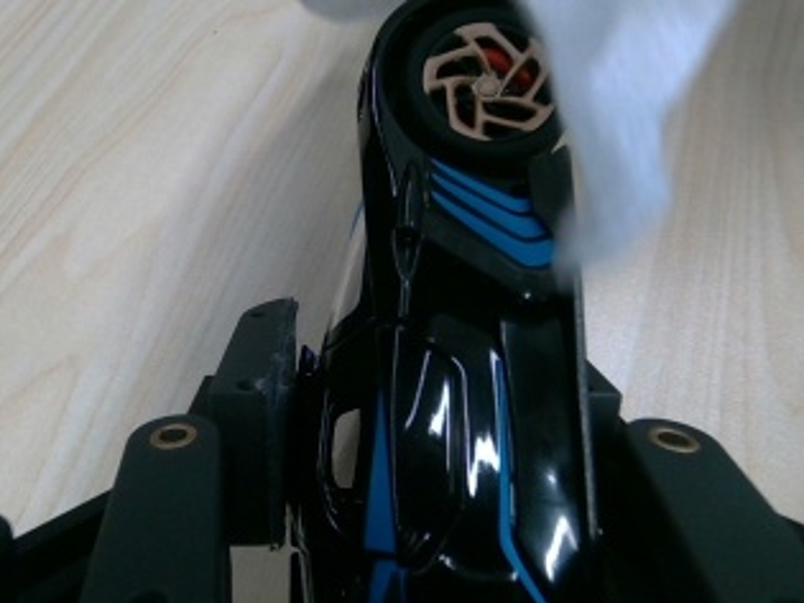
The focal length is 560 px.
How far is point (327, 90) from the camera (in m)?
0.17
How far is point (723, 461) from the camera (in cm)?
6.6
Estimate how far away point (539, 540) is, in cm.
6.4
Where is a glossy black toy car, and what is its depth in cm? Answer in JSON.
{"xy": [445, 512], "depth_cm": 6.6}
